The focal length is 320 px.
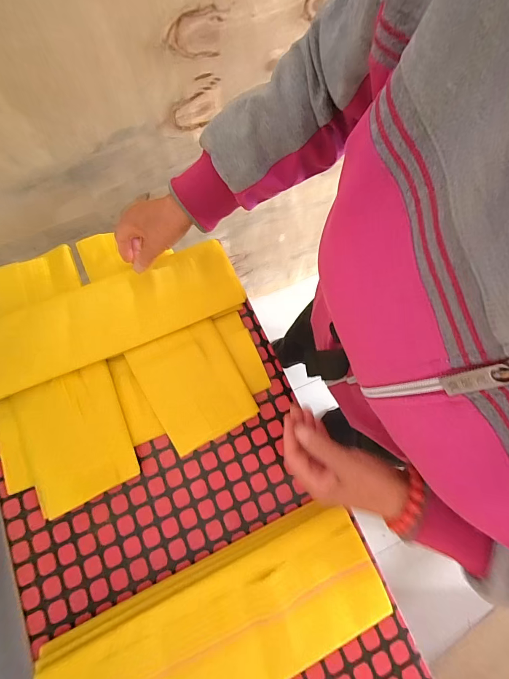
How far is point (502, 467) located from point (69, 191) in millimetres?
726

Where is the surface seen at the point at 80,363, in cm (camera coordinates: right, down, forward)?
(-23.5, 3.2, 42.3)

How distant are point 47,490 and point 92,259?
0.33 meters

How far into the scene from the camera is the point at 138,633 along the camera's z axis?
0.35 m

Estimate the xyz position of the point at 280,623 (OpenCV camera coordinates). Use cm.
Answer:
(2.7, 30.5, 35.3)

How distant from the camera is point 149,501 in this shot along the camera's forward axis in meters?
0.42

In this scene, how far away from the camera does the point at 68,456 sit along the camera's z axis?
411mm

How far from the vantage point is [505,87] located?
12.4 centimetres

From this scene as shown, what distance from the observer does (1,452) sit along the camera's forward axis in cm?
42.2

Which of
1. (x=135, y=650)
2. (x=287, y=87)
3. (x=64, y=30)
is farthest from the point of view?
(x=64, y=30)

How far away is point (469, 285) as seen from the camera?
154 millimetres

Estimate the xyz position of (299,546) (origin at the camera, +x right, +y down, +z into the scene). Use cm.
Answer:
(5.1, 23.5, 37.1)

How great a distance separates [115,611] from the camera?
1.222 feet

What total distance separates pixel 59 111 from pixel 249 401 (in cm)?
52.6

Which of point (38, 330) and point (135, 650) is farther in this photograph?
point (38, 330)

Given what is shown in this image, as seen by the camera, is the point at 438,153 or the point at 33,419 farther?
the point at 33,419

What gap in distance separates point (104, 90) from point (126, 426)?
0.51m

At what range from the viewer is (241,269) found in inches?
42.67

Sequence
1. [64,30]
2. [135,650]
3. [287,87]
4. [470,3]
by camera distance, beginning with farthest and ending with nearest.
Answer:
[64,30]
[135,650]
[287,87]
[470,3]

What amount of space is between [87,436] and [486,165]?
1.558 ft

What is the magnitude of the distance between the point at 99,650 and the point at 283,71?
623 mm

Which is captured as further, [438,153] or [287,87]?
[287,87]

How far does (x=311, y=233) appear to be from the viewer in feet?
3.50
